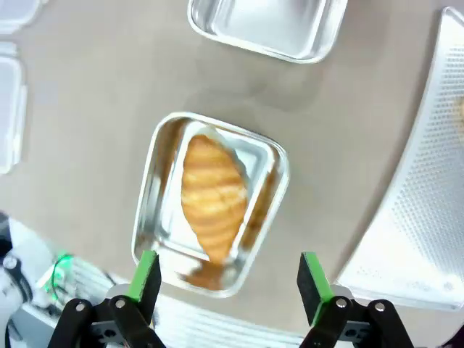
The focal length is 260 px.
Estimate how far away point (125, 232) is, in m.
0.332
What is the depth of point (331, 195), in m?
0.286
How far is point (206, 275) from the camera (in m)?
0.295
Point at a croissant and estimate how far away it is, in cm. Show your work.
Pixel: (212, 196)
Edge pixels: (181, 199), (247, 203)
Size in pixels = sqrt((247 - 181)^2 + (203 - 199)^2) = 66 px
Physical size: about 6.7 cm
Depth = focal length * physical size / size in pixels = 260 * 6.7 / 66 = 26.4 cm
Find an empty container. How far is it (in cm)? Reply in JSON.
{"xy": [264, 25], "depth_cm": 23.2}
